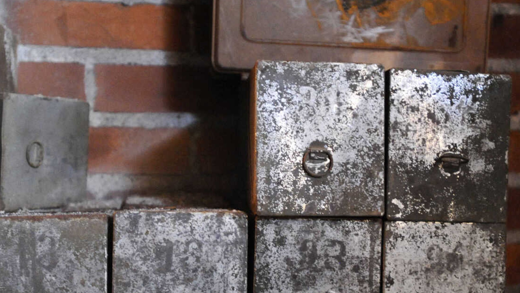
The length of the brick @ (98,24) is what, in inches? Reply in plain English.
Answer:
Tip to tip, the brick @ (98,24) measures about 8.0 inches.
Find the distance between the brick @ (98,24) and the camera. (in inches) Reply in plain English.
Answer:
From where the picture was taken, the brick @ (98,24) is about 30.7 inches away.
